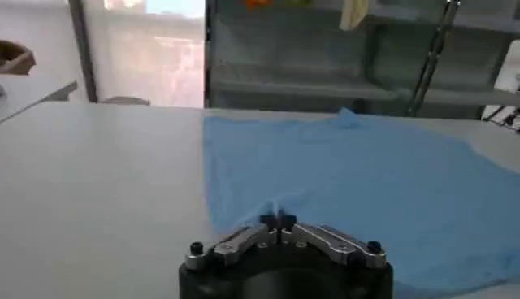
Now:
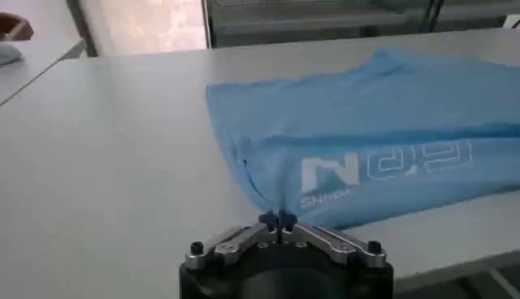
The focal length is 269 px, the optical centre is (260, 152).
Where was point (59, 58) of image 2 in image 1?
[42, 99]
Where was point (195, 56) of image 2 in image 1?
[181, 114]
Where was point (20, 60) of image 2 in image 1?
[4, 96]
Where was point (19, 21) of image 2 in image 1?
[23, 52]
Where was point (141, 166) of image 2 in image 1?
[79, 245]
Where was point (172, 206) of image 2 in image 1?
out of view
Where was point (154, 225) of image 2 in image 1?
out of view
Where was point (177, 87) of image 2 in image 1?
[152, 147]
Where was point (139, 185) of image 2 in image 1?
[66, 272]
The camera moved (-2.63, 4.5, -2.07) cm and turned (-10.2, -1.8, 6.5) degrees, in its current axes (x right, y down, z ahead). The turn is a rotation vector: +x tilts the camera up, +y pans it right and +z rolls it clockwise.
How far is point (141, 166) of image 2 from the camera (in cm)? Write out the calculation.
Same point in image 1: (79, 245)
Lens distortion: small
Without the rotation = (79, 245) rotated by (10.2, 1.8, -6.5) degrees = (108, 211)
Disparity in y = 211 − 166 = 45 px
Pixels from centre = 211 − 152 = 59 px
Depth = (focal length × move down − pixels from centre × move ahead) ÷ disparity = (269 × 4.5 − 59 × (-2.07)) ÷ 45 = (1210.5 − (-122.13)) ÷ 45 = 1332.63 ÷ 45 = 29.6 cm
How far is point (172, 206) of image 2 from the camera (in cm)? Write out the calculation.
Same point in image 1: out of view, so can't triangulate
Depth by eye ≈ 24.7 cm
